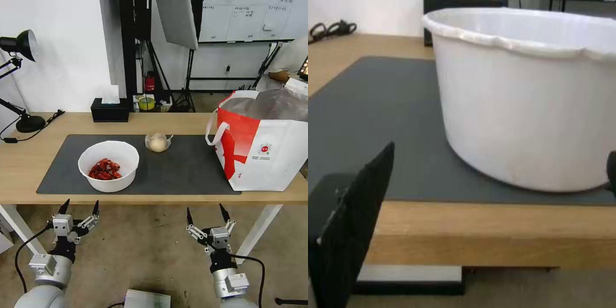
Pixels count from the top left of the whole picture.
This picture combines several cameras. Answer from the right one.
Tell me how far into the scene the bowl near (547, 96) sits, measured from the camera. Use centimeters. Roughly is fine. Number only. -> 19
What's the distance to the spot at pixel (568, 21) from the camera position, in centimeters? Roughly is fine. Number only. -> 35
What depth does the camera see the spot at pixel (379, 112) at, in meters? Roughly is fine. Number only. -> 0.35
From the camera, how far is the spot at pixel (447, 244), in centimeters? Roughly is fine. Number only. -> 20
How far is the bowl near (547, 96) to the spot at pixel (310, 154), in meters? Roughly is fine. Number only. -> 0.22
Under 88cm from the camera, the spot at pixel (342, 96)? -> Yes.
